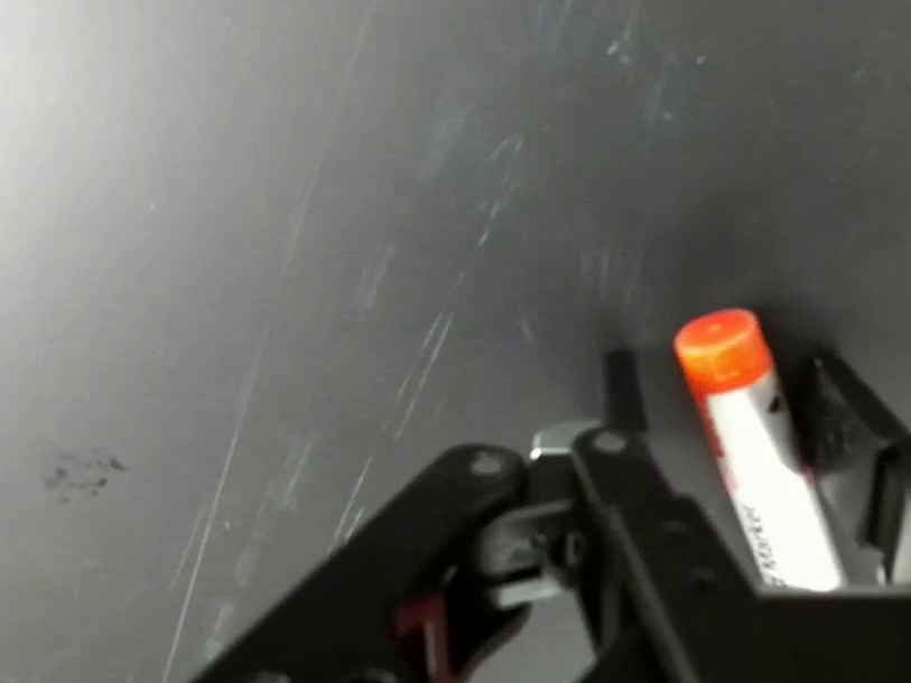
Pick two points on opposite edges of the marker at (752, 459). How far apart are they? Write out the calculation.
True size: about 1.6 cm
Endpoints: (719, 472), (793, 444)
Size in pixels = sqrt((793 - 719)^2 + (472 - 444)^2) = 79 px
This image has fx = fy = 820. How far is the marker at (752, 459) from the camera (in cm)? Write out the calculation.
Distance from the camera = focal length * true size / size in pixels = 820 * 1.6 / 79 = 16.6 cm
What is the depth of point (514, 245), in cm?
16.2
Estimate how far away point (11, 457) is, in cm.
18.6
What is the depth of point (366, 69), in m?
0.149
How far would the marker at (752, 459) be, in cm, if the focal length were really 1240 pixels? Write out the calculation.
Distance from the camera = focal length * true size / size in pixels = 1240 * 1.6 / 79 = 25.1 cm
